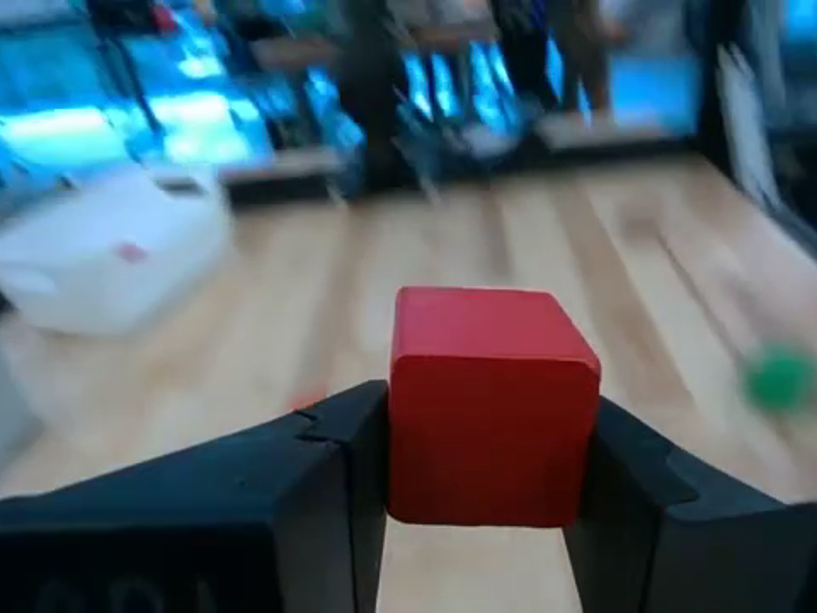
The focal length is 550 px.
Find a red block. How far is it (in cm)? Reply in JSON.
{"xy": [492, 428], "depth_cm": 8.1}
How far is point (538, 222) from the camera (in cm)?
53.9
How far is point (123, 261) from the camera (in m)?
0.454
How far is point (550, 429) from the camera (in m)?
0.081
